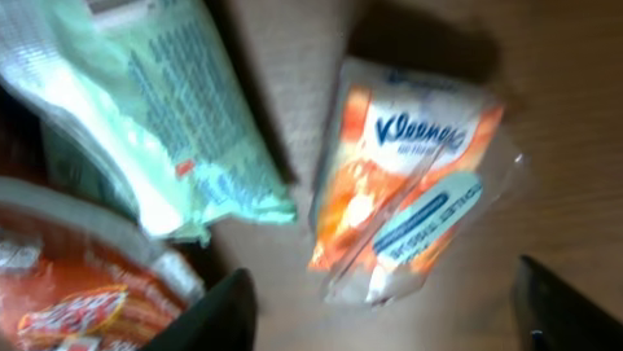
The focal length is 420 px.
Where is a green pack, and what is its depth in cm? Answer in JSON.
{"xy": [131, 83], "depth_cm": 10.6}
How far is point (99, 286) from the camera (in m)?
0.128
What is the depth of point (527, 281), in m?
0.086
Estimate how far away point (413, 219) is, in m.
0.131
